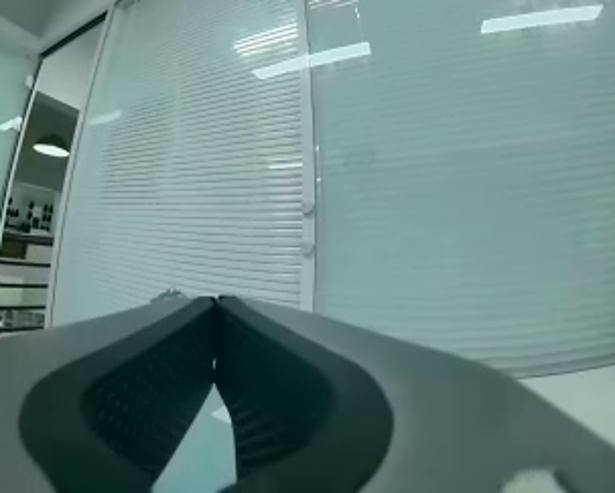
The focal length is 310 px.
line length the surface at [325, 120] to the surface at [45, 7] (mm):
2435
real distance the surface at [80, 240] to the surface at [339, 173] (mm):
1015
depth of the surface at [325, 120] (mm):
749
the surface at [396, 39] distance from lens (mm):
687
depth order the surface at [80, 240] vs the surface at [402, 80] - farther:
surface at [80, 240]
the surface at [339, 173] vs the surface at [86, 106] closest:
surface at [339, 173]
Euclidean distance the surface at [402, 80] to the surface at [396, 39] (mm):
122
